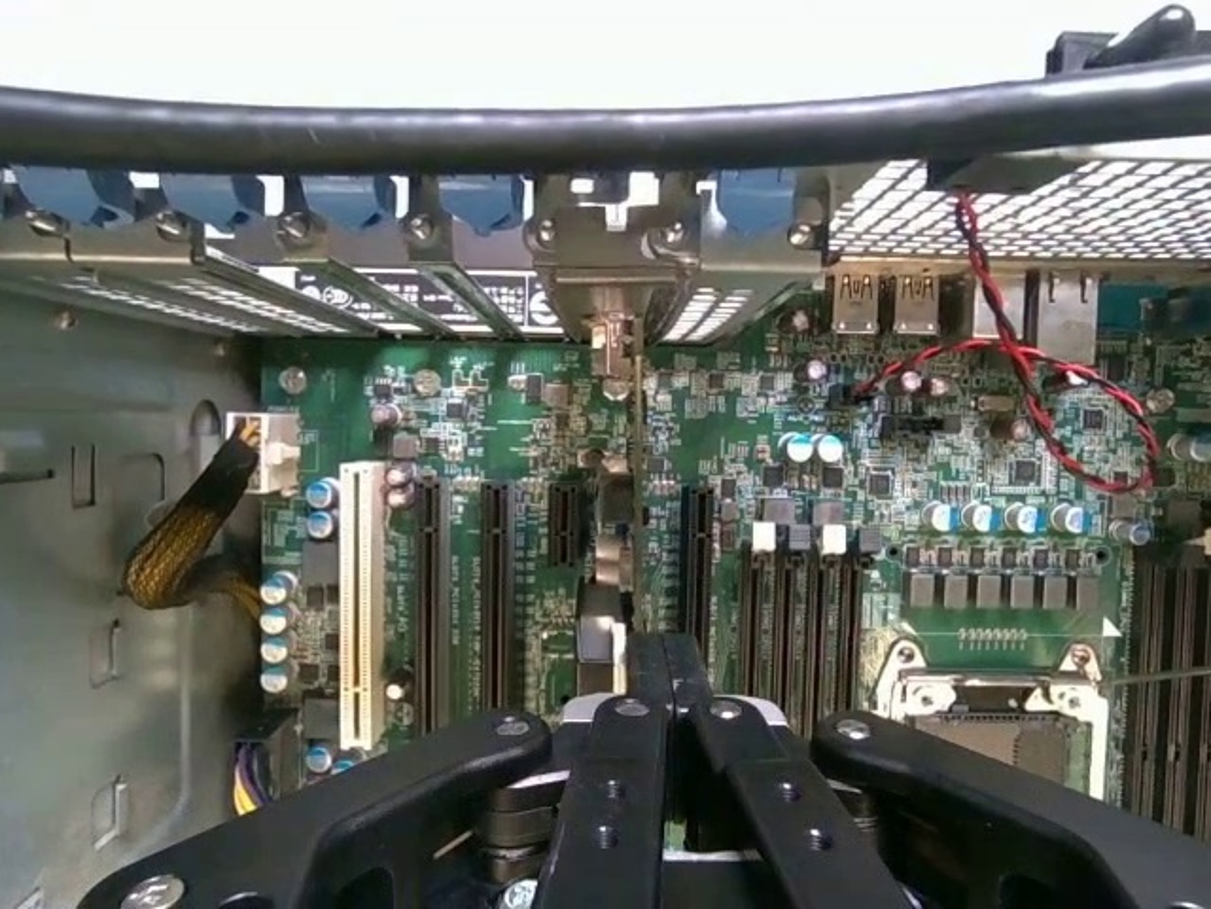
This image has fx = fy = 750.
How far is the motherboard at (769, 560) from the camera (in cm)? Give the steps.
Real size: about 27.9 cm
Edge pixels: (263, 560), (1179, 560)
Apparent size = 1179 - 263 = 916 px
Depth = focal length * real size / apparent size = 750 * 27.9 / 916 = 22.8 cm
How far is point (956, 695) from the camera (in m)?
0.232
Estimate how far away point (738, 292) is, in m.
0.140
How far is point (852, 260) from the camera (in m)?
0.197
